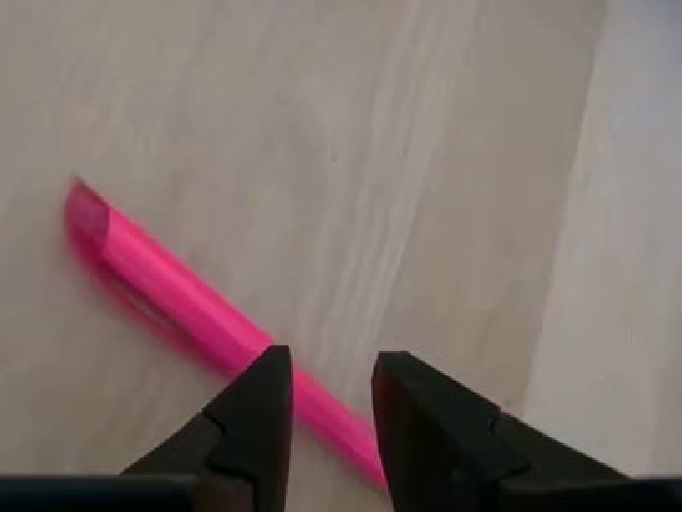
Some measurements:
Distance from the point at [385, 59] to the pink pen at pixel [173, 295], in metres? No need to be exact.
0.10
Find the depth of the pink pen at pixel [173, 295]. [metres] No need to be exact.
0.12
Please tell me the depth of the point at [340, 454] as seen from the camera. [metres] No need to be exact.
0.13
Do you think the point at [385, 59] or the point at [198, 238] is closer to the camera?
point at [198, 238]
